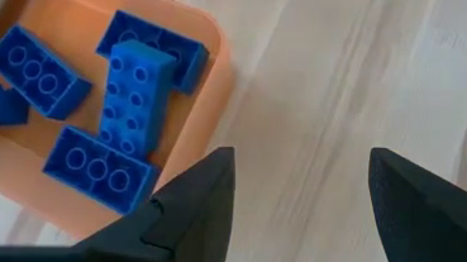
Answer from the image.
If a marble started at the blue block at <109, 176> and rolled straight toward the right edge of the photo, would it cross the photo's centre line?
Yes

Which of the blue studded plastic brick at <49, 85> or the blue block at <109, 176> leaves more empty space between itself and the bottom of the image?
The blue studded plastic brick

